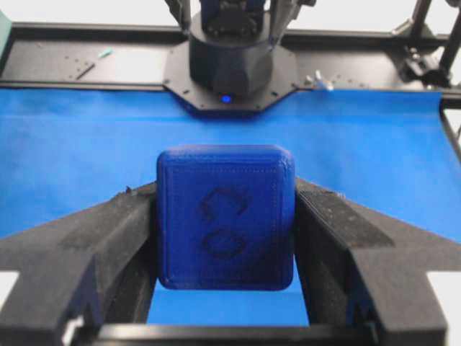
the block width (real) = 3.9cm
